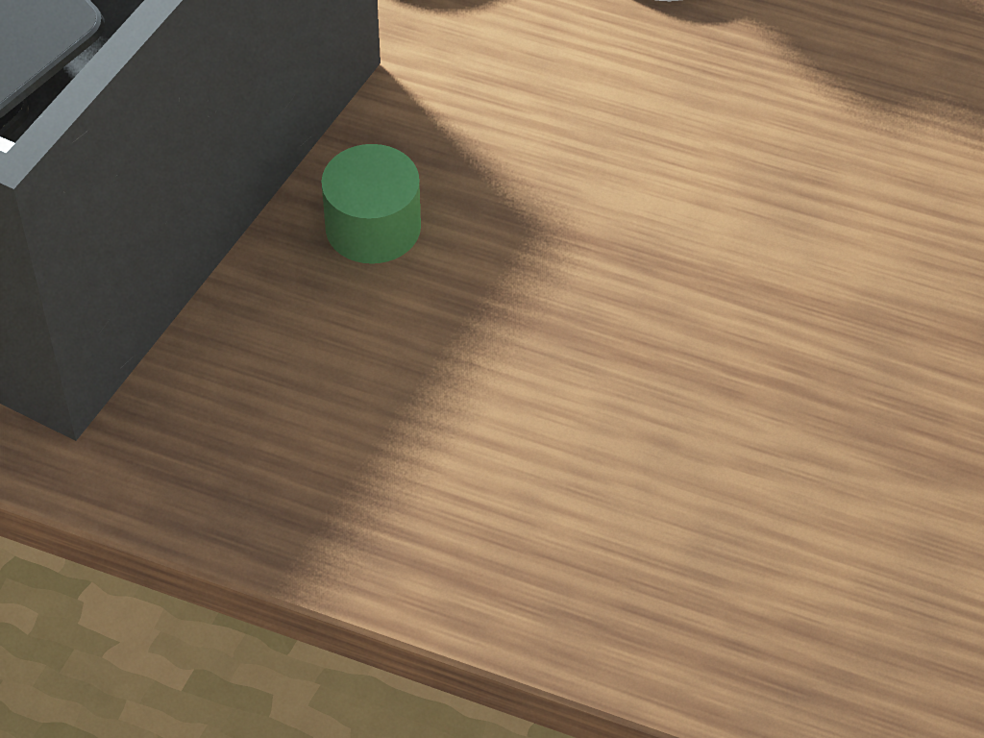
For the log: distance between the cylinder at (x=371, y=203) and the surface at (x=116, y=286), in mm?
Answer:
Estimated: 130 millimetres.
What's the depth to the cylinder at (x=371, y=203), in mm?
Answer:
Close to 1076 millimetres.
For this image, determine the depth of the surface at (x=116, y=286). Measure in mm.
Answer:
Close to 1012 millimetres.
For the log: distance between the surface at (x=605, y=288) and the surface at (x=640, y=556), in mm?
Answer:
My estimate is 145 millimetres.
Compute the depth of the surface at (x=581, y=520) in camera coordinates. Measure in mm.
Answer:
About 1015 millimetres.
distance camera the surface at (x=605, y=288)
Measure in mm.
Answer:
Approximately 1089 millimetres.
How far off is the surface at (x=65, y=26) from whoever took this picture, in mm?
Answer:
Depth: 1110 millimetres.
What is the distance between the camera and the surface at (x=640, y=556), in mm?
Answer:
Its depth is about 1005 millimetres.
